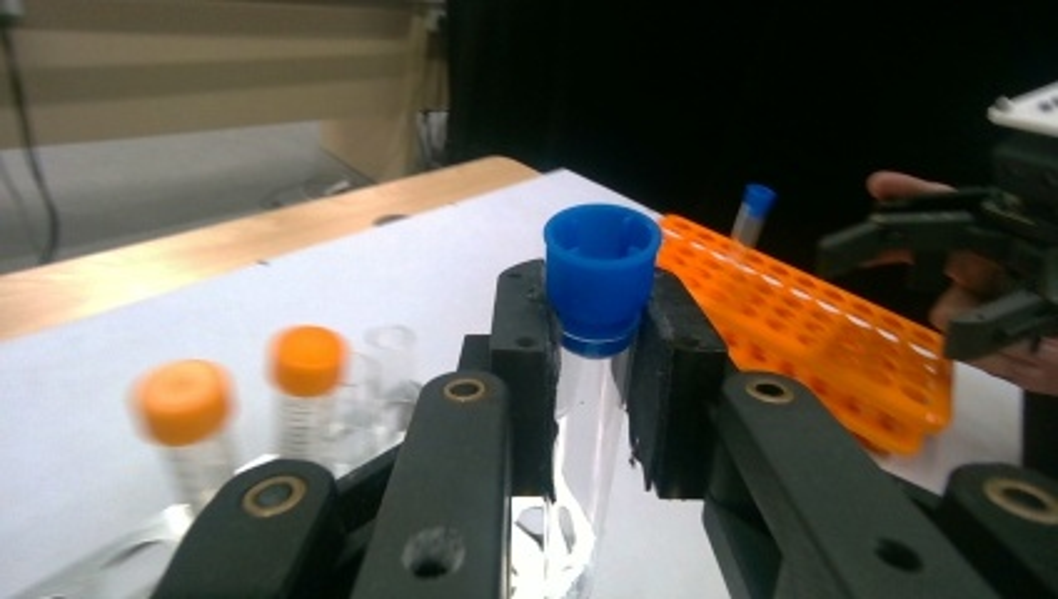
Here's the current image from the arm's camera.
Prompt: Of the orange cap at (305, 345) or the blue cap at (600, 235), which would a right-moving sweep hit last?
Response: the blue cap

Prompt: If a card slides sideways across the lens and the orange cap at (305, 345) is still visible after the blue cap at (600, 235) is hidden, which side did the card come from, right or left?
Response: right

Prompt: Pulled directly away from the camera, would the orange cap at (305, 345) lead the way ahead of the blue cap at (600, 235)?
Response: yes

Prompt: If the camera swivels sideways, in which direction, left or right, does the orange rack at (802, 330) get centred before it is lost?
Response: right

Prompt: If the orange cap at (305, 345) and the blue cap at (600, 235) were slid sideways until both sat on one line of sight from the camera, which would be hidden behind the other, the blue cap at (600, 235) or the orange cap at (305, 345)?
Response: the orange cap

Prompt: Which side should I shove the orange rack at (802, 330) from, left or right, so it slides out of the frame across the more distant side edge?
Response: right

